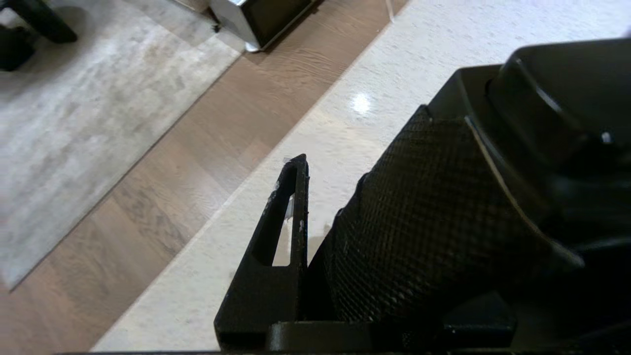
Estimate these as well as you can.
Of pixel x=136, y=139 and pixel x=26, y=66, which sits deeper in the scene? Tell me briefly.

Pixel x=26, y=66 sits farther back.

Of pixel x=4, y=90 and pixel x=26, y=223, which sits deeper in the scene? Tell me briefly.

Pixel x=4, y=90 sits farther back.

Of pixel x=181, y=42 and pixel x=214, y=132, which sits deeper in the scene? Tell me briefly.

Pixel x=181, y=42 sits farther back.

